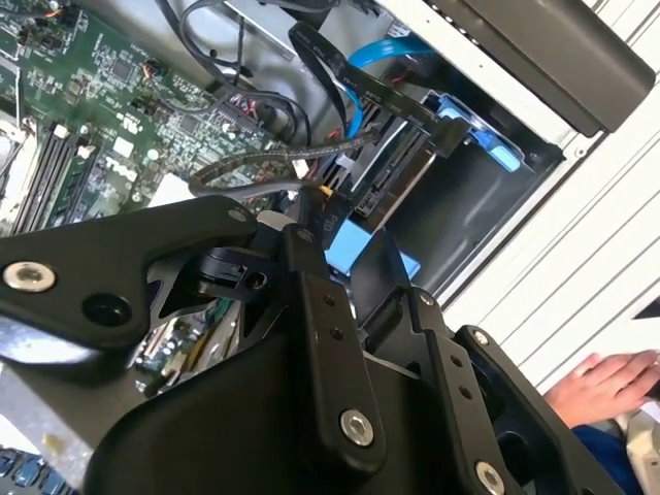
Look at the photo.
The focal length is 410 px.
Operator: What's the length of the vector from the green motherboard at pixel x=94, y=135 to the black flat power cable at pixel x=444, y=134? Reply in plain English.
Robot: The green motherboard at pixel x=94, y=135 and the black flat power cable at pixel x=444, y=134 sit about 294 mm from each other.
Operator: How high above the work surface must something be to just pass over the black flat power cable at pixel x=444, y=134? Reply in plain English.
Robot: The top of the black flat power cable at pixel x=444, y=134 is 200 mm above the work surface.
